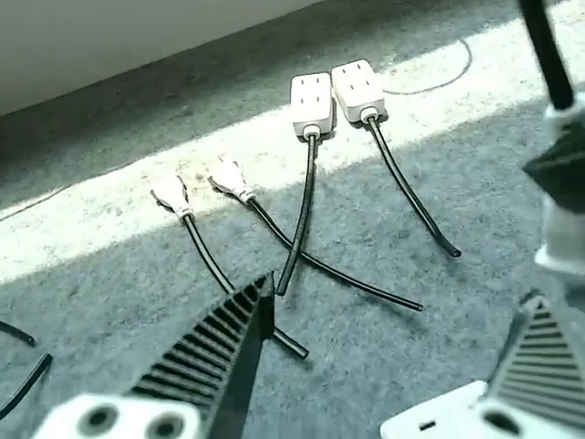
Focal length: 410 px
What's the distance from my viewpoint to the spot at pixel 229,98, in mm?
Its depth is about 355 mm.
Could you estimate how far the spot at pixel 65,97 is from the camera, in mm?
410 mm or so.
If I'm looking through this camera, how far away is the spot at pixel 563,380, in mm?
About 82 mm from the camera.
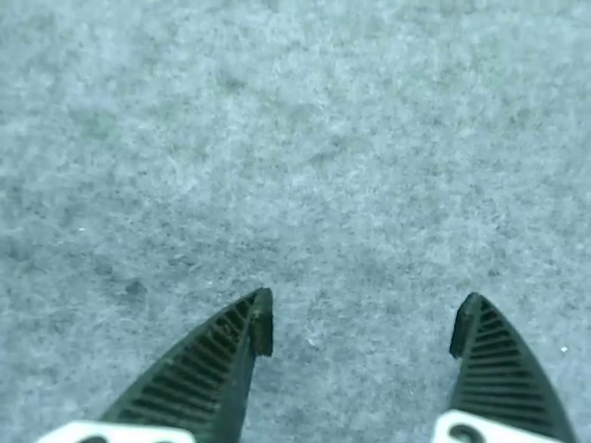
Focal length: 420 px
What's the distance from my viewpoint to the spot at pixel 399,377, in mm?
Its depth is about 135 mm.
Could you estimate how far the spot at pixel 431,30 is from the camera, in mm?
145 mm or so.
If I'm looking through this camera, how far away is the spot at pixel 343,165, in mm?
About 139 mm from the camera.
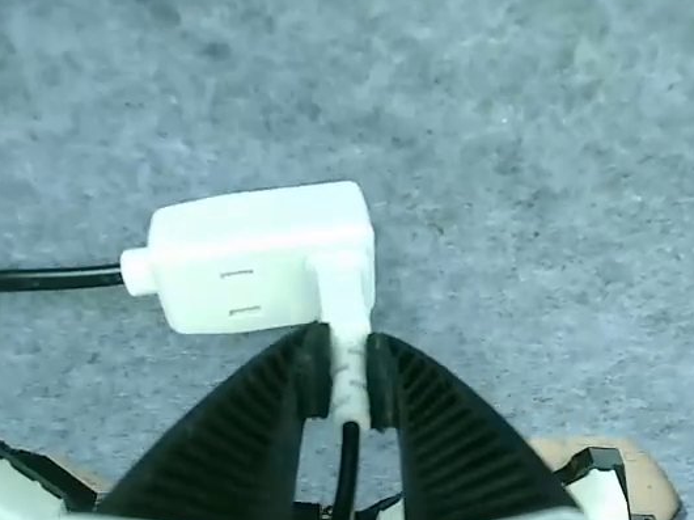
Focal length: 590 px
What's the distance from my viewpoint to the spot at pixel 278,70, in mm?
Its depth is about 114 mm.
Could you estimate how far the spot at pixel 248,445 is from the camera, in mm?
94 mm or so.
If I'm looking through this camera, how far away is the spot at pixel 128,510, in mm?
About 81 mm from the camera.
